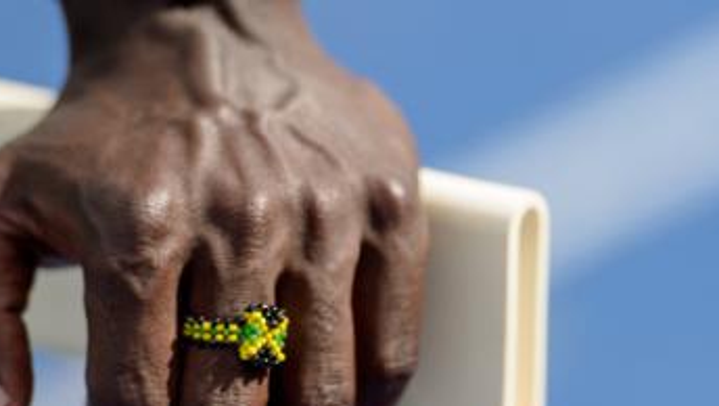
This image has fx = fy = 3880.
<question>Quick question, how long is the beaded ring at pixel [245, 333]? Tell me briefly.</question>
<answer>1.0 in.</answer>
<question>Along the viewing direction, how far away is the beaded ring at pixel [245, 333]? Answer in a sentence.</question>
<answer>The camera is 37.0 in from the beaded ring at pixel [245, 333].</answer>
